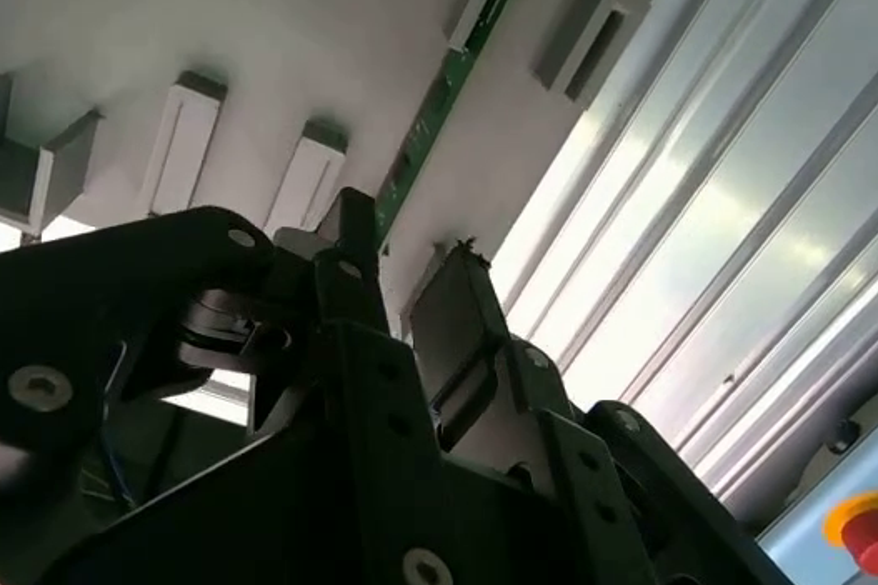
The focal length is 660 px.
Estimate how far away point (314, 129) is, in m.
0.238
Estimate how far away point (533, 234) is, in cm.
27.1
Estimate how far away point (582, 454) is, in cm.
9.3
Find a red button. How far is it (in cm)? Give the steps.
Location: (870, 530)
Edges: (868, 512), (868, 574)
Apparent size = 574 − 512 = 62 px
Actual size ≈ 2.6 cm
Depth = focal length × actual size ÷ apparent size = 660 × 2.6 ÷ 62 = 27.7 cm
